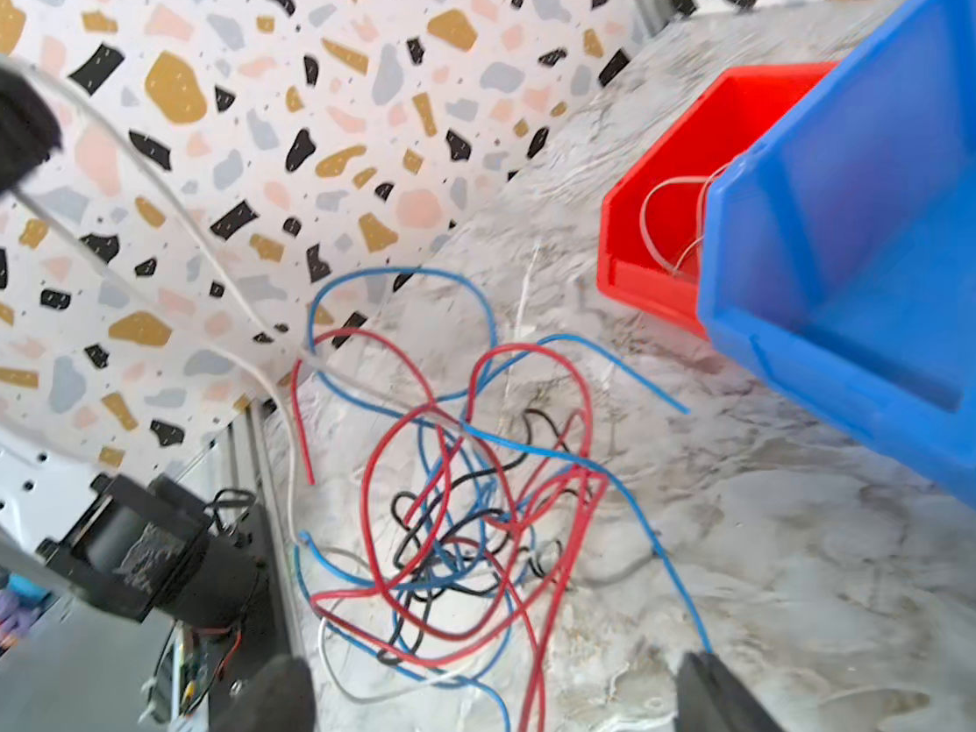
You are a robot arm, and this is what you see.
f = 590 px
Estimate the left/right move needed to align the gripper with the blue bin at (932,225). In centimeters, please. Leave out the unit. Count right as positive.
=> 25.7
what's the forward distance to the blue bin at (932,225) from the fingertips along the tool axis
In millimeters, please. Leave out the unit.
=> 283
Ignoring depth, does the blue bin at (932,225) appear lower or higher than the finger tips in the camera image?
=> higher
